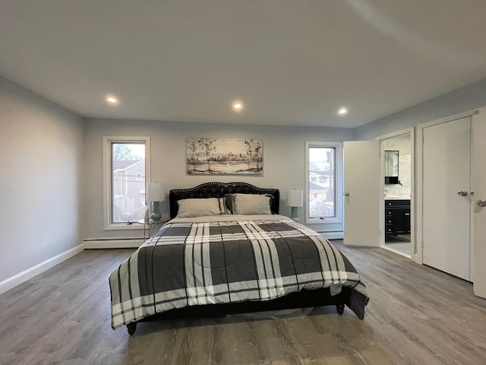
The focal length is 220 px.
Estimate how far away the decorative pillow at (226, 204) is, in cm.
373.0
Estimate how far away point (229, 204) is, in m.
3.85
